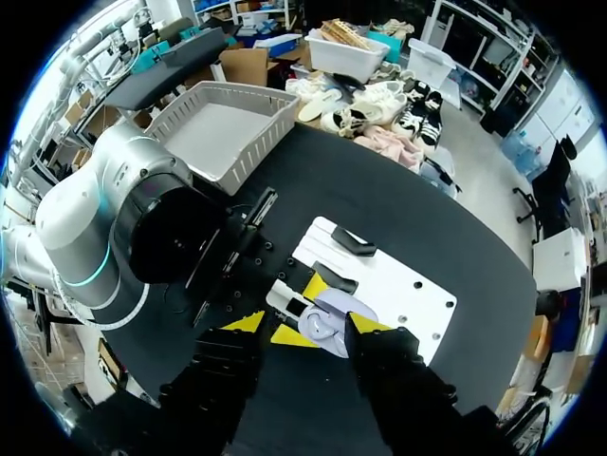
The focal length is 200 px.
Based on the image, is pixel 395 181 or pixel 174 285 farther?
pixel 395 181

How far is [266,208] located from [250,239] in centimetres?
3.0

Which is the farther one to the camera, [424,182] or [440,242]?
[424,182]

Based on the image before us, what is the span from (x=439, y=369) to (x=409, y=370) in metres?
0.328

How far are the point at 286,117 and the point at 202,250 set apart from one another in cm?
32.1

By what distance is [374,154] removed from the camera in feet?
1.226

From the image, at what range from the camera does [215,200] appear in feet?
1.128

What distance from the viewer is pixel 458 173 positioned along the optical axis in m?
1.280

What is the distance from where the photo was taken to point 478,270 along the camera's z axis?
0.298 metres

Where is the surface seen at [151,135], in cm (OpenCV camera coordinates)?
(-40.2, -26.5, 34.5)

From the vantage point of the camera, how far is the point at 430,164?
1027mm

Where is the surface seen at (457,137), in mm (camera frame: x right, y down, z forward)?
(1528, -1032, 1420)

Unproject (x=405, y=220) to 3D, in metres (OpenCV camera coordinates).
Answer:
(0.175, -0.032, 0.329)

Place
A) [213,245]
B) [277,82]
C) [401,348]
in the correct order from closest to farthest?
[401,348] < [213,245] < [277,82]

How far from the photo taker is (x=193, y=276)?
13.7cm

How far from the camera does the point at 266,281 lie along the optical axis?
295mm

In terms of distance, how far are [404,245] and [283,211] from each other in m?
0.217

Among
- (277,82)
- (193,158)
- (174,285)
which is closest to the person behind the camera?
(174,285)

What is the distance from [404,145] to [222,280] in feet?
2.363

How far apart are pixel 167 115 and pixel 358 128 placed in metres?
0.649

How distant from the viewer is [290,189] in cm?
34.8

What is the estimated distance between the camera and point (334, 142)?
38.3 cm

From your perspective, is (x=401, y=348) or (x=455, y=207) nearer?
(x=401, y=348)
